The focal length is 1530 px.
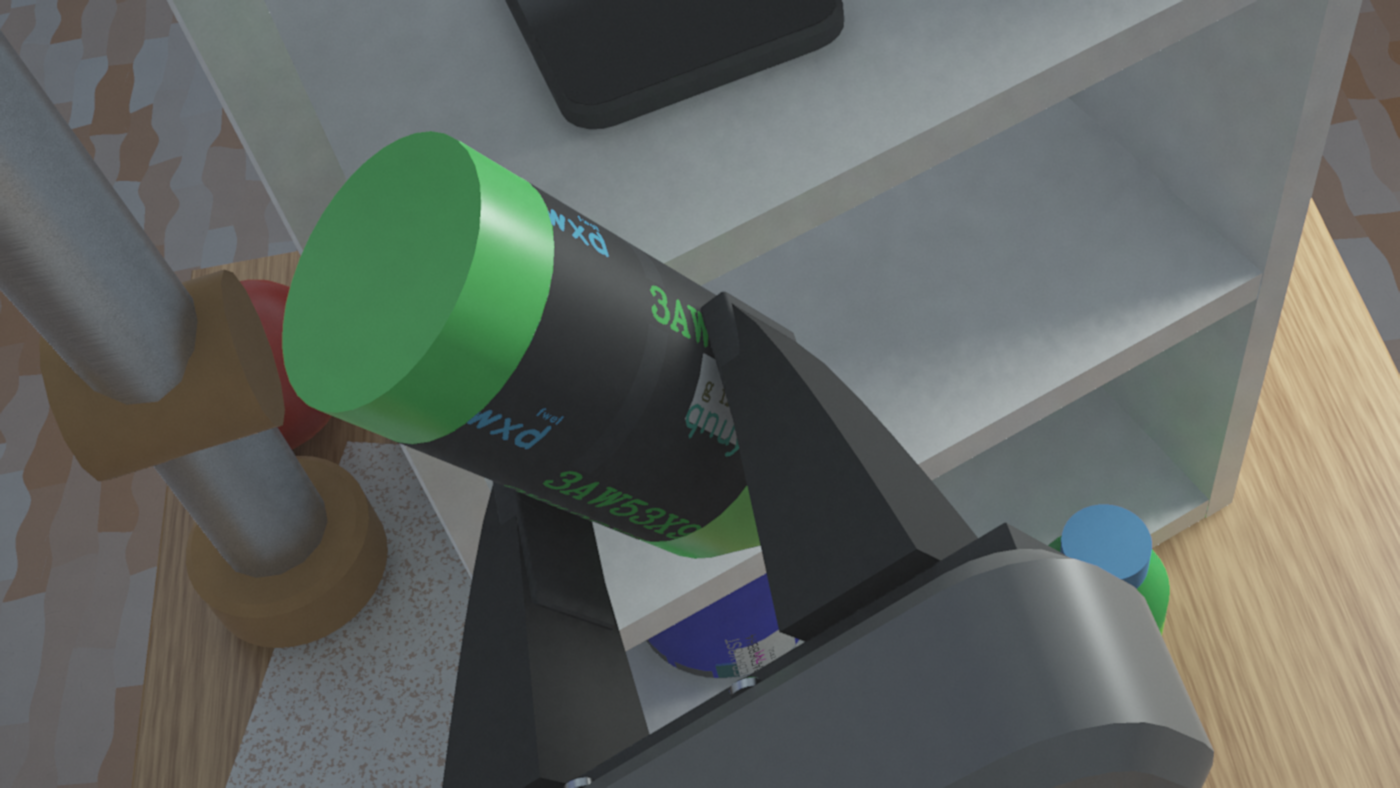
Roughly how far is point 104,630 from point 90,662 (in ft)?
0.132

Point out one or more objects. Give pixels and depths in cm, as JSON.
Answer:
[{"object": "bottle", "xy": [518, 347], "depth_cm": 23.0}]

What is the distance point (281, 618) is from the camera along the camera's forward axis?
2.069 ft

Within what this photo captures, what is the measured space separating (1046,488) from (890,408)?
0.163m

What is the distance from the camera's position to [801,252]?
21.29 inches

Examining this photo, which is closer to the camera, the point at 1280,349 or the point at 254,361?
the point at 254,361

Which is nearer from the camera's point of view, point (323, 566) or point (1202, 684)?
point (1202, 684)

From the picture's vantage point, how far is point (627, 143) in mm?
383

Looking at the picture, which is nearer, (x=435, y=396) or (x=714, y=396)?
(x=435, y=396)

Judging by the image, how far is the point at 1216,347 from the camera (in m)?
0.557

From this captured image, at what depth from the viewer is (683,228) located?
1.190 ft

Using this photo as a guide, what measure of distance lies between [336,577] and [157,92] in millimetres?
1867

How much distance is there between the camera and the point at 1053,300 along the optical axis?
513 millimetres

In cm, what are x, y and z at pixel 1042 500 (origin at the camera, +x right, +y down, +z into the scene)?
(14.1, 4.4, 63.0)

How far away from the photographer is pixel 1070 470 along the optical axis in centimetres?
63.7

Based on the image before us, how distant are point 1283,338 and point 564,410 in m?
0.521

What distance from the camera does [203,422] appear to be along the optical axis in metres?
0.543

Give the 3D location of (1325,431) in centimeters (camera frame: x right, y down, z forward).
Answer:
(26.5, 1.6, 64.8)
